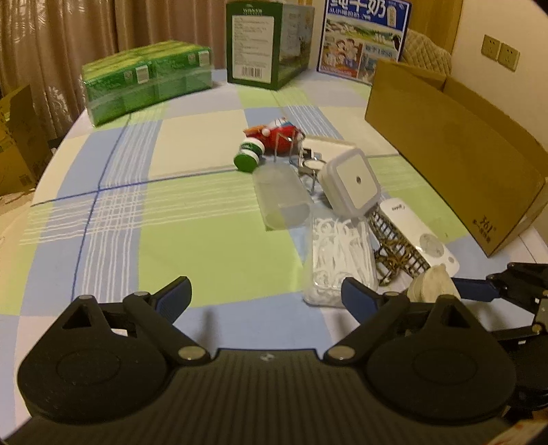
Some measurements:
Question: So is the spot at pixel x=357, y=41 further from the camera than 800 mm, would you say?
Answer: no

Question: How much farther from the camera is the spot at pixel x=258, y=77 than the spot at pixel x=179, y=269?
Answer: ~278 mm

Question: How far from the camera would you say the spot at pixel x=225, y=142 is?
Answer: ~354 mm

Question: What is the range offset of the spot at pixel x=446, y=34 behind the spot at pixel x=247, y=276?
Answer: ~398 mm

